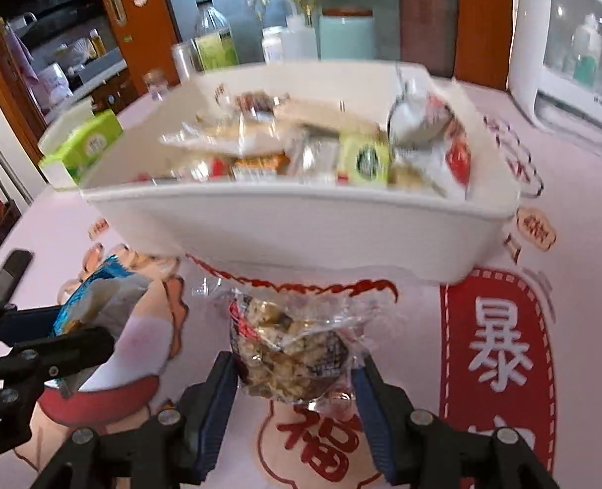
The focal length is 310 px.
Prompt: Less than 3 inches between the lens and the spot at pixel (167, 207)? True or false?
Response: false

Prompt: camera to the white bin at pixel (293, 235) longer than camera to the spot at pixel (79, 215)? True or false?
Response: false

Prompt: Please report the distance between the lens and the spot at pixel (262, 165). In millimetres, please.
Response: 282 millimetres

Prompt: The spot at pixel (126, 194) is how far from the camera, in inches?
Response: 7.0 inches

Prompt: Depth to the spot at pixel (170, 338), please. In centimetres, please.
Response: 19.8 centimetres

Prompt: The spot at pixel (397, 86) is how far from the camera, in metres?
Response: 0.304 metres

